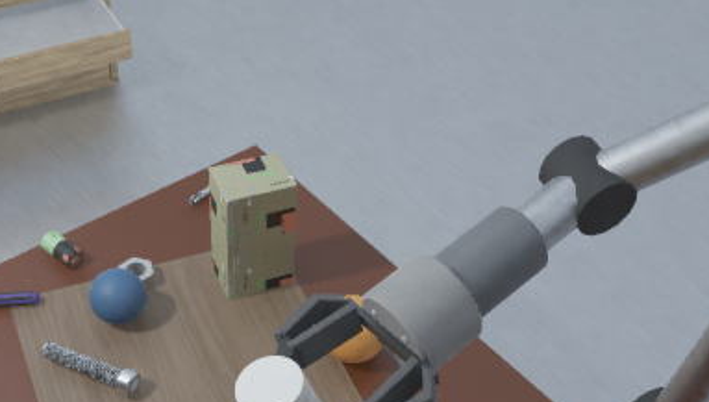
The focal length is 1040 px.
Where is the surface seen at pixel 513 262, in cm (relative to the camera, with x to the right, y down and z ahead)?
(11.5, 4.4, 74.5)

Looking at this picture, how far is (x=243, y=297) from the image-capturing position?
1288 millimetres

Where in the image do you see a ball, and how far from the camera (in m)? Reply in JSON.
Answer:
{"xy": [117, 295], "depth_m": 1.198}

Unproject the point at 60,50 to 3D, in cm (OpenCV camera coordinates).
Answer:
(-65.6, -33.2, 237.3)

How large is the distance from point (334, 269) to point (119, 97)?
153.8cm

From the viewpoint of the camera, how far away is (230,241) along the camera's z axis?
1216 mm

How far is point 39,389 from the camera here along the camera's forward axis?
3.819ft

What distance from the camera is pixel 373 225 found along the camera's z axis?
2.44 m

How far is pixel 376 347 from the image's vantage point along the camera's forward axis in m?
1.19

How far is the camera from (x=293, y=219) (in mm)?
1235

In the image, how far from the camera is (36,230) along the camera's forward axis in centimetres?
234.3

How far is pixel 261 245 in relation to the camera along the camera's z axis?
1.24 metres

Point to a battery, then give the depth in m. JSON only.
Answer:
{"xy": [62, 249], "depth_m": 1.293}
